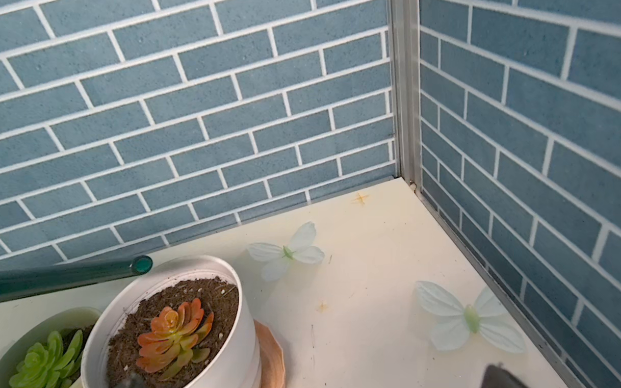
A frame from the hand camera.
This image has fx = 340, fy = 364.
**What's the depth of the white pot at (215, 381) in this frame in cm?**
24.9

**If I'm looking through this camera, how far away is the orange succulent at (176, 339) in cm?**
28.0

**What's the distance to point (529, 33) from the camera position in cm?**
28.3

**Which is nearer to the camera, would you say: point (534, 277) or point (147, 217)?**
point (534, 277)

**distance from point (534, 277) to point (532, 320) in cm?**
6.2

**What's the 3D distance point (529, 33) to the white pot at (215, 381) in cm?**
35.4

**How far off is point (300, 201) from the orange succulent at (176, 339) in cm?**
34.6

